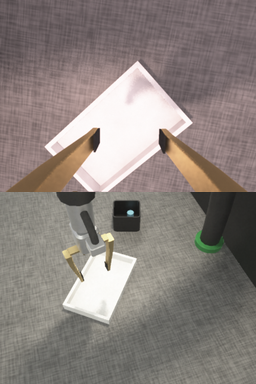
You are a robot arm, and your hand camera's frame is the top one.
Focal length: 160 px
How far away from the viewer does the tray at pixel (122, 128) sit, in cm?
About 29 cm
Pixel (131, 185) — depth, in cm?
About 31 cm
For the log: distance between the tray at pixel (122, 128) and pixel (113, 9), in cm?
About 21 cm
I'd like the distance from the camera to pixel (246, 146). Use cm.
About 28 cm
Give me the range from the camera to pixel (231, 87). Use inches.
About 11 in
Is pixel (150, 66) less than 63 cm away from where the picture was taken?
Yes
